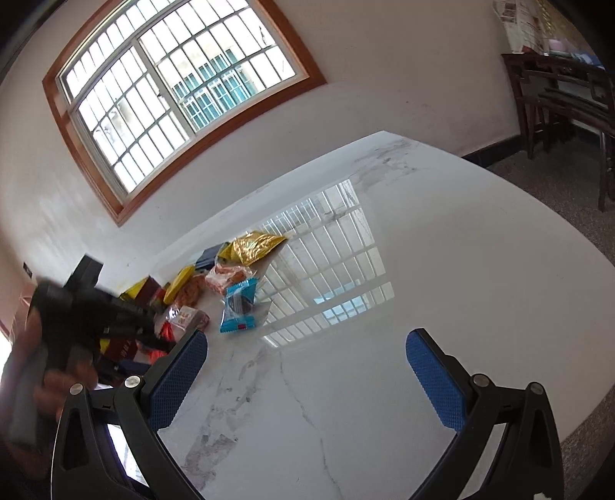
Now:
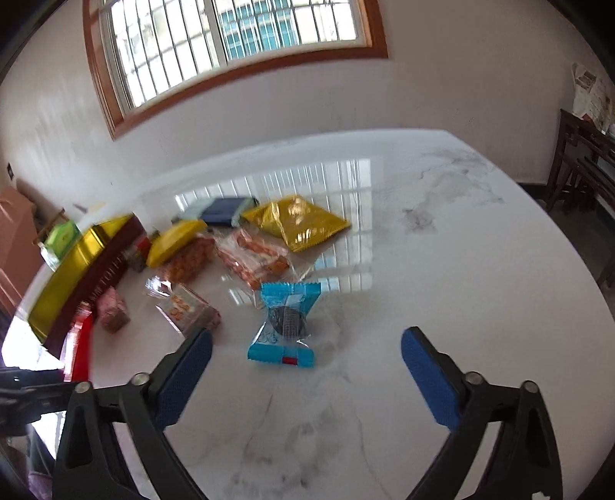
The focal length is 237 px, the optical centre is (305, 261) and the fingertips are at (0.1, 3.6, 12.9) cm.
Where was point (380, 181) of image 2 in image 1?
[314, 197]
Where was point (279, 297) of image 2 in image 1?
[233, 291]
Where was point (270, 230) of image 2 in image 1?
[235, 259]
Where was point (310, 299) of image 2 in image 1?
[250, 287]
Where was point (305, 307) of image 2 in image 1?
[248, 293]
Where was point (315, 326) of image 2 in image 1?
[259, 305]
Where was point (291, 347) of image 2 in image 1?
[241, 318]
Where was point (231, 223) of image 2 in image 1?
[214, 263]
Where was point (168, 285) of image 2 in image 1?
[178, 310]
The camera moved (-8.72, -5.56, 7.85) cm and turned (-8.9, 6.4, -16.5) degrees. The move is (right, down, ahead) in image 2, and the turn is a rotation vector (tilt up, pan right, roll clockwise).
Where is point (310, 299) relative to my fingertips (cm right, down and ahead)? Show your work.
Same point in image 1: (250, 287)
Lens distortion: small
Without the rotation = (250, 287) rotated by (8.9, -6.4, 16.5) degrees = (222, 230)
Parallax in x = 222 - 310 = -88 px
Pixels from centre = 222 - 305 = -83 px
Depth = (focal length × move right - pixels from centre × move ahead) / parallax = (237 × (-8.72) - (-83) × 7.85) / (-88) = (-2066.64 - (-651.55)) / (-88) = -1415.09 / (-88) = 16.1 cm
Right of the camera = (x - centre x) × depth / focal length = (310 - 305) × 16.1 / 237 = 0.3 cm
Down from the camera = (y - centre y) × depth / focal length = (299 - 261) × 16.1 / 237 = 2.6 cm
From the fingertips = (right, down, depth) - fingertips = (0.3, 2.6, 16.1) - (0.1, 3.6, 12.9) = (0.2, -1.0, 3.2) cm
Between the fingers? no
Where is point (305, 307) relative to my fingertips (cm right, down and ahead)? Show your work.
Same point in image 1: (248, 293)
Lens distortion: small
Without the rotation = (248, 293) rotated by (8.9, -6.4, 16.5) degrees = (218, 235)
Parallax in x = 218 - 305 = -87 px
Pixels from centre = 218 - 305 = -87 px
Depth = (focal length × move right - pixels from centre × move ahead) / parallax = (237 × (-8.72) - (-87) × 7.85) / (-87) = (-2066.64 - (-682.95)) / (-87) = -1383.69 / (-87) = 15.9 cm
Right of the camera = (x - centre x) × depth / focal length = (305 - 305) × 15.9 / 237 = 0.0 cm
Down from the camera = (y - centre y) × depth / focal length = (307 - 261) × 15.9 / 237 = 3.1 cm
From the fingertips = (right, down, depth) - fingertips = (0.0, 3.1, 15.9) - (0.1, 3.6, 12.9) = (-0.1, -0.5, 3.0) cm
Between the fingers? no
